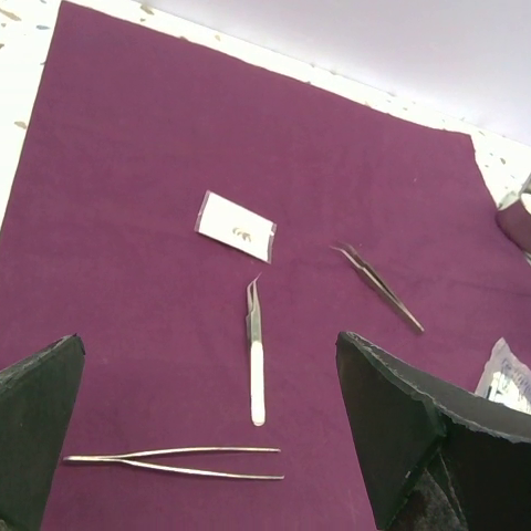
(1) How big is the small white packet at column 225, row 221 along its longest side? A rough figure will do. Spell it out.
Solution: Seventy millimetres
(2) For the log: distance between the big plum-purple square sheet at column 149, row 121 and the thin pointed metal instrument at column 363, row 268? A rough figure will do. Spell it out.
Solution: Two hundred forty-nine millimetres
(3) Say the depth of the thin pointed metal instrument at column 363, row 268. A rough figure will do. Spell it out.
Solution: Four hundred thirteen millimetres
